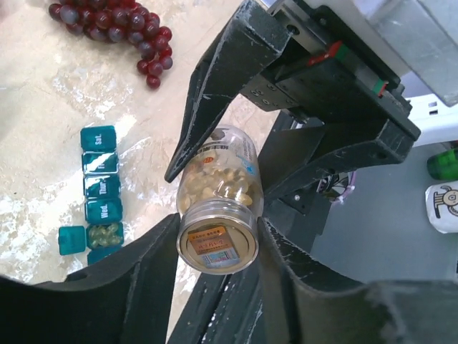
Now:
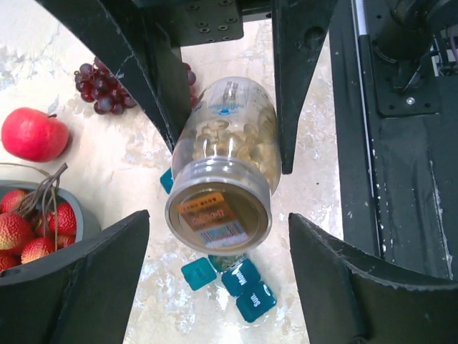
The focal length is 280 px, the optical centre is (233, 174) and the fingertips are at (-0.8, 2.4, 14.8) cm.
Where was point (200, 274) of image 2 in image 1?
[73, 241]
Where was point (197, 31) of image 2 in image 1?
[250, 89]
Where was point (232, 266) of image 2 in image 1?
[105, 248]
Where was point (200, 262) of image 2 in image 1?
[77, 229]
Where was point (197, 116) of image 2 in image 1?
[225, 155]
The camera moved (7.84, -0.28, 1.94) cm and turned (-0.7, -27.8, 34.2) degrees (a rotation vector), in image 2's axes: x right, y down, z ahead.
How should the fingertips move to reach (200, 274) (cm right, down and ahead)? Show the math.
Same point in image 1: (73, 241)
Lens distortion: small
With the camera's turn undone = (73, 241) rotated by (0.7, 27.8, -34.2) degrees = (272, 264)
Shift in x = 272 - 200 = 72 px
Pixels from centre = 272 - 233 = 39 px
Depth = (focal length · move right - pixels from centre · move ahead) / shift = (280 · 7.84 - 39 · 1.94) / 72 = (2195.2 - 75.66) / 72 = 2119.54 / 72 = 29.4 cm
Right of the camera = (x - centre x) · depth / focal length = (200 - 233) · 29.4 / 280 = -3.5 cm
Down from the camera = (y - centre y) · depth / focal length = (274 - 174) · 29.4 / 280 = 10.5 cm
From the fingertips = (right, down, depth) - fingertips = (-3.5, 10.5, 29.4) - (-0.8, 2.4, 14.8) = (-2.7, 8.1, 14.6) cm
Between the fingers? no
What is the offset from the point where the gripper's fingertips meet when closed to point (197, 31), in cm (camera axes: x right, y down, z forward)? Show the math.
Same point in image 1: (250, 89)
Lens distortion: small
With the camera's turn undone = (250, 89) rotated by (0.7, 27.8, -34.2) degrees = (331, 39)
Shift in x = 331 - 197 = 134 px
Pixels from centre = 331 - 233 = 98 px
Depth = (focal length · move right - pixels from centre · move ahead) / shift = (280 · 7.84 - 98 · 1.94) / 134 = (2195.2 - 190.12) / 134 = 2005.08 / 134 = 15.0 cm
Right of the camera = (x - centre x) · depth / focal length = (197 - 233) · 15.0 / 280 = -1.9 cm
Down from the camera = (y - centre y) · depth / focal length = (31 - 174) · 15.0 / 280 = -7.7 cm
From the fingertips = (right, down, depth) - fingertips = (-1.9, -7.7, 15.0) - (-0.8, 2.4, 14.8) = (-1.1, -10.1, 0.2) cm
Between the fingers? no
